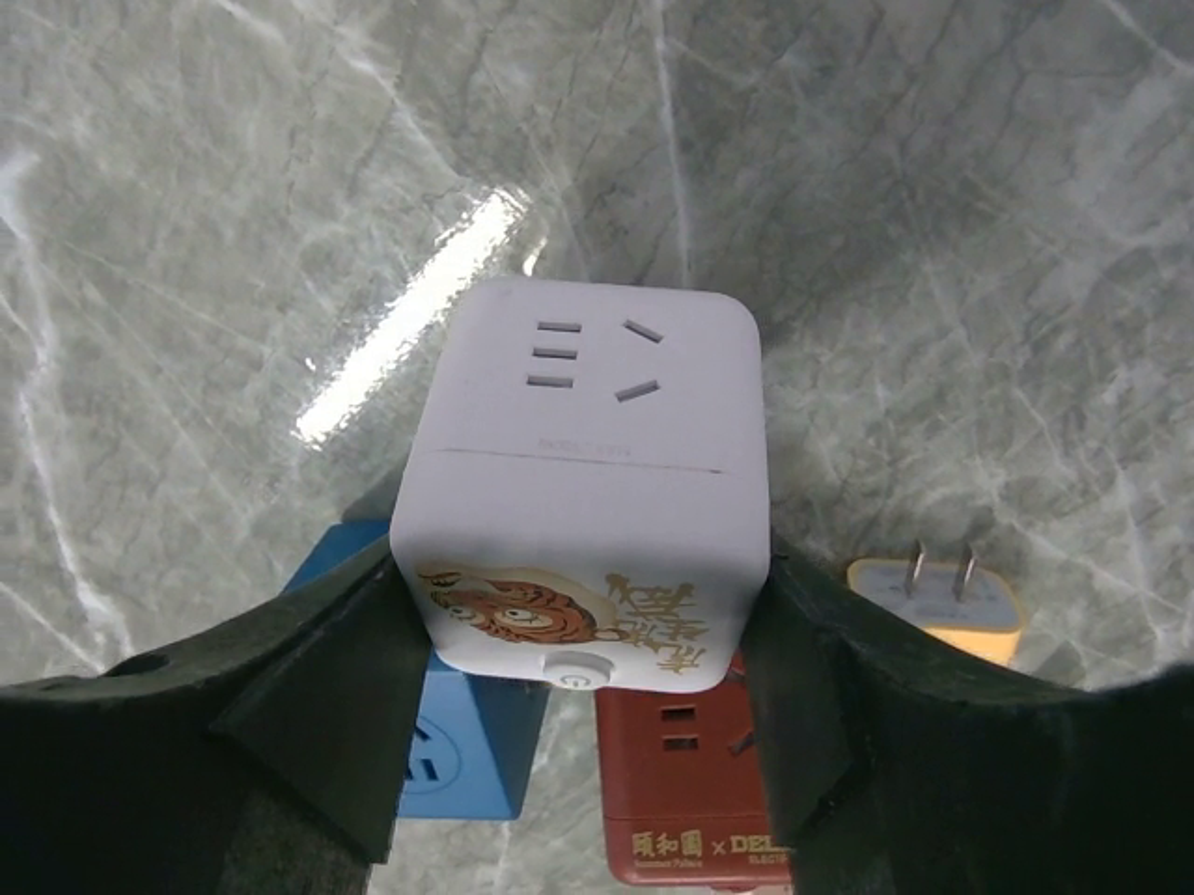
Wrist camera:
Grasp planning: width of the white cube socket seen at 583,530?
0.057 metres.
